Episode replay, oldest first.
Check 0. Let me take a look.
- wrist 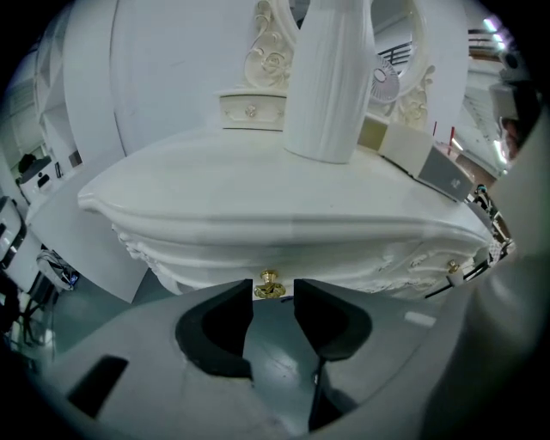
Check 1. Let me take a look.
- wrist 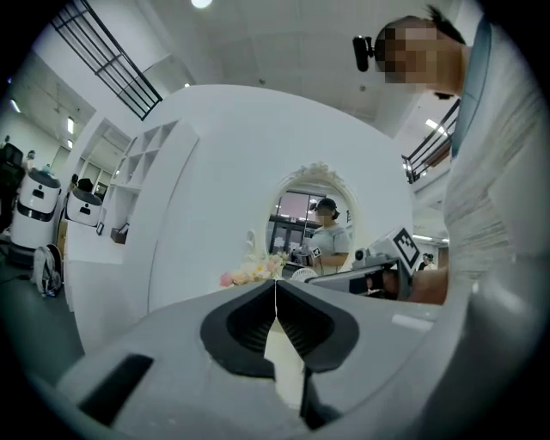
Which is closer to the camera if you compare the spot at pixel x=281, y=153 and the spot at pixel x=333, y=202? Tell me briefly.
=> The spot at pixel x=333, y=202, by the look of it.
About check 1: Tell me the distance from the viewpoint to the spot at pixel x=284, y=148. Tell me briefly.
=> Depth: 81.2 cm.
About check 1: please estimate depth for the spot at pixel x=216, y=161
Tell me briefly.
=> Maybe 87.7 cm.
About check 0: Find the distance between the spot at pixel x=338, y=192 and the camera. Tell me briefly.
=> The spot at pixel x=338, y=192 sits about 8.6 cm away.
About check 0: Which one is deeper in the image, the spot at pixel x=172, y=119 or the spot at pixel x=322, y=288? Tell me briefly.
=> The spot at pixel x=172, y=119 lies farther out.
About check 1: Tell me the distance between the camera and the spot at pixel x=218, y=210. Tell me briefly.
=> It's about 76.6 cm away.
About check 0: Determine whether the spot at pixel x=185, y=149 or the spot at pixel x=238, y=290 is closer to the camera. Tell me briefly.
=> The spot at pixel x=238, y=290, by the look of it.
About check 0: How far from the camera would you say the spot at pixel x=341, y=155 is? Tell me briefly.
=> The camera is 12.3 cm from the spot at pixel x=341, y=155.
